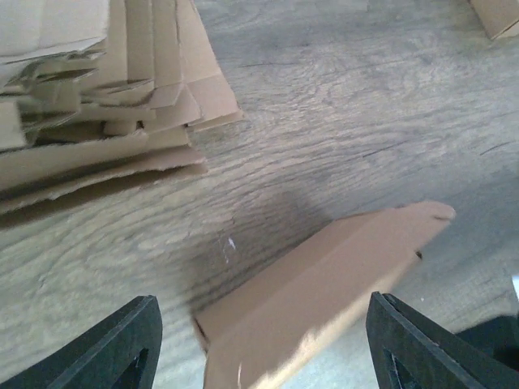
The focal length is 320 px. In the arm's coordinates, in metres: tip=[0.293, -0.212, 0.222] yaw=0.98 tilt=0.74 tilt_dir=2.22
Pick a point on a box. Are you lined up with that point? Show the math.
Box: pixel (271, 324)
Where the gripper would land if it went straight down: (198, 291)
Offset right in the image ≈ 0.035 m
Offset up in the image ≈ -0.016 m
Image right, in the arm's axes = (cos(yaw), sin(yaw)) = (cos(0.98), sin(0.98)) = (0.557, 0.830)
Image up, in the arm's axes = (-sin(yaw), cos(yaw)) = (-0.830, 0.557)
Move = offset right · image right + offset up · image up = 0.035 · (0.557, 0.830) + (-0.016) · (-0.830, 0.557) = (0.033, 0.020) m
New position = tip + move = (0.293, -0.212) + (0.033, 0.020) = (0.326, -0.192) m
Distance to move = √(0.033² + 0.020²) = 0.039 m
Lined up (within 0.02 m)? 0.039 ≥ 0.02, so no
